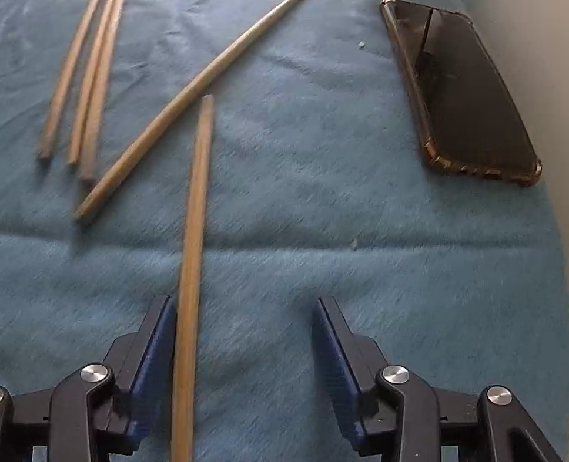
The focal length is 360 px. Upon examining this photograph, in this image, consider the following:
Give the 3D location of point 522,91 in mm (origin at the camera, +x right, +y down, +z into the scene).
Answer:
(283, -154, 331)

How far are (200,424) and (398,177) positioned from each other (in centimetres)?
13.5

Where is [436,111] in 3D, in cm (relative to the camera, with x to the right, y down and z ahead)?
(8.5, -6.4, 17.9)

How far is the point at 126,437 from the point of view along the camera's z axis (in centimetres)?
6.4

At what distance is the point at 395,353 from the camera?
0.129 metres

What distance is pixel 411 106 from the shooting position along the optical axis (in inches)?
7.33

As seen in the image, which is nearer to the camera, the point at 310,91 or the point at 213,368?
the point at 213,368

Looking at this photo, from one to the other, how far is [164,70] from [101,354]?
0.499 ft

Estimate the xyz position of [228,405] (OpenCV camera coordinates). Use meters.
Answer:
(-0.018, 0.061, 0.115)

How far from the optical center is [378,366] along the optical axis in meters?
0.089

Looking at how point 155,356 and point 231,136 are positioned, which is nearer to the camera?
point 155,356

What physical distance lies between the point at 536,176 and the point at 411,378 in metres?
0.157

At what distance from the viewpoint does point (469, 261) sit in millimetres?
149

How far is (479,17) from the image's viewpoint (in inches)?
15.81

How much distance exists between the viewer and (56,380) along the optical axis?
0.108m

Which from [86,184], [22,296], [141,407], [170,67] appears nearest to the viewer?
[141,407]

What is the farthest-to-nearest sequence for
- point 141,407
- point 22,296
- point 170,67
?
point 170,67 → point 22,296 → point 141,407

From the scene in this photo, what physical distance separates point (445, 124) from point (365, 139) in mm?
48

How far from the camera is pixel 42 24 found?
0.645 feet

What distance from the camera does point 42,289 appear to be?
122 mm

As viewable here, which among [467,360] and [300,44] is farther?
[300,44]

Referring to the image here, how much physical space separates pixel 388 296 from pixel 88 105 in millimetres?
174

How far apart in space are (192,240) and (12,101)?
153mm
